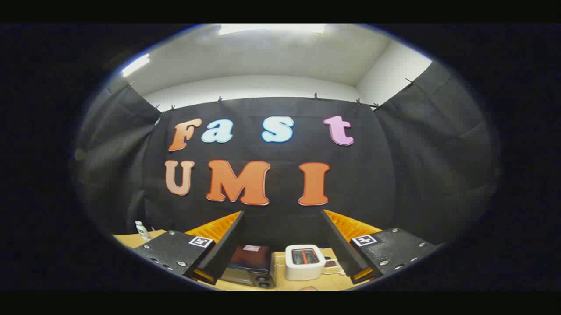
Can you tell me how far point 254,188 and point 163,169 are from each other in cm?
70.7

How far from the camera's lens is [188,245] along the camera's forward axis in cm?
6.1

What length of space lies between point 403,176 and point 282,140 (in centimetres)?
78.3

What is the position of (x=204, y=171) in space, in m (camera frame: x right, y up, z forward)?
(-0.460, -0.053, 0.738)

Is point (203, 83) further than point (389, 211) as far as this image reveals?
Yes

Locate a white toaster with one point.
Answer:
[304, 261]

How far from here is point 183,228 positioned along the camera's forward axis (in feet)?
2.066

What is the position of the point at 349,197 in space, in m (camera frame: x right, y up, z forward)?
(0.350, -0.213, 0.690)

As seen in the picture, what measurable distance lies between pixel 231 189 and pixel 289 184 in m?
0.305

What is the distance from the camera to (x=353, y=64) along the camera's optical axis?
1.342 metres

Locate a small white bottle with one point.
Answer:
(142, 230)

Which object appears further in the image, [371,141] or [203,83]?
[203,83]

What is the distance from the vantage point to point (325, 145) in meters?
0.780

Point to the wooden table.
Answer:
(289, 284)

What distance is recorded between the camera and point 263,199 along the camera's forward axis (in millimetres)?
690

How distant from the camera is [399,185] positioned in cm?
66.2

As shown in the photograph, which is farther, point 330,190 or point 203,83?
point 203,83

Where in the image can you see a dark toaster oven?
[249,264]

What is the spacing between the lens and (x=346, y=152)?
0.767 metres

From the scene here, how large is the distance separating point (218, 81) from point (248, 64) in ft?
1.686

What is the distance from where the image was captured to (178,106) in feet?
4.666
